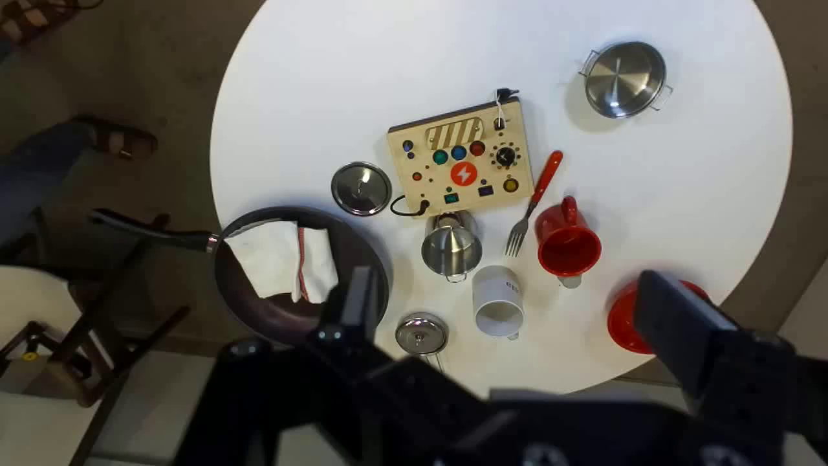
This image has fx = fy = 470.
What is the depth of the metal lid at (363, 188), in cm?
77.5
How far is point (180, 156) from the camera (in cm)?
160.9
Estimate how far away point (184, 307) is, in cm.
198.1
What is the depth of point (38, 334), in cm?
150.9
